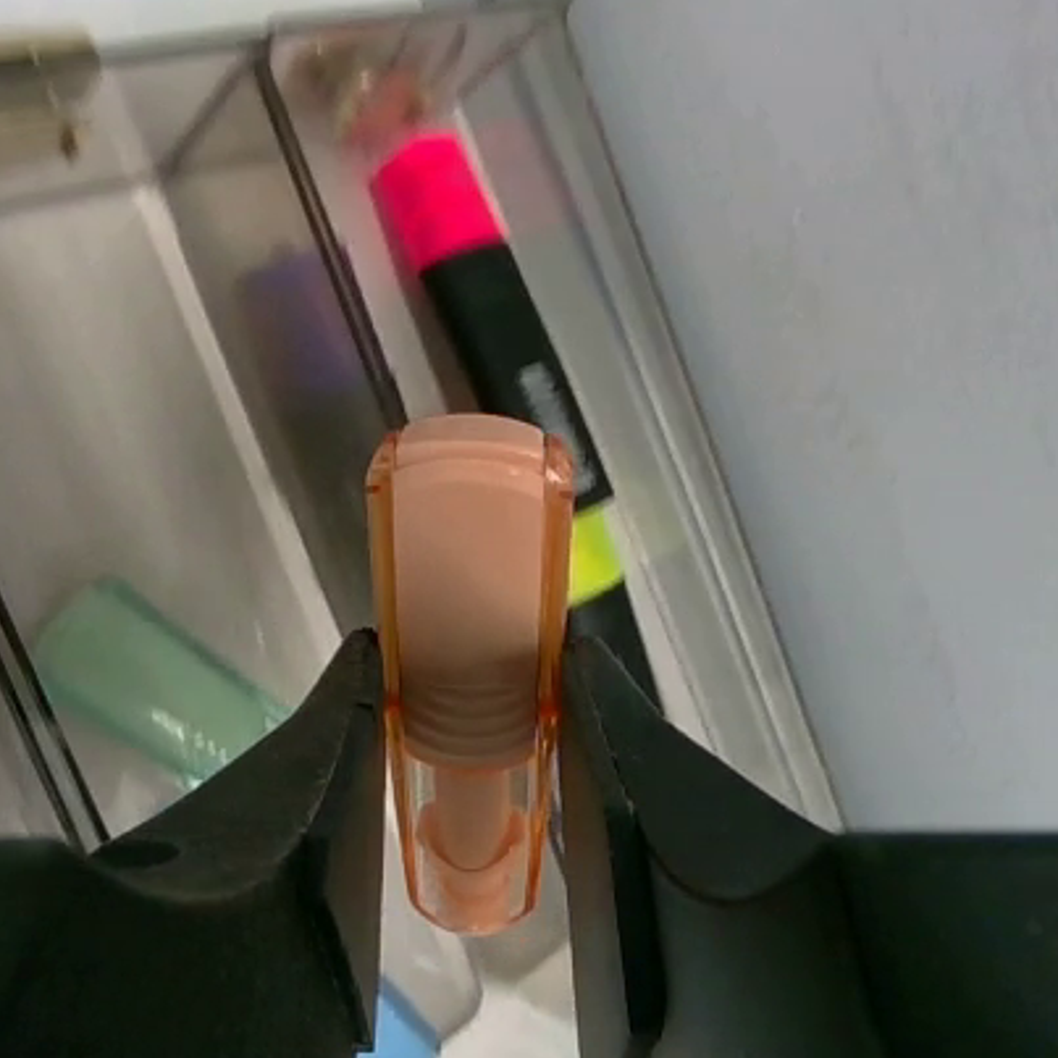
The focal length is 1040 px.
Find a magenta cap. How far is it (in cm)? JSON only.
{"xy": [429, 192], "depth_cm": 25.8}
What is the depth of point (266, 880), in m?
0.063
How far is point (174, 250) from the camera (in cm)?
23.7
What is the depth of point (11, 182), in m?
0.206
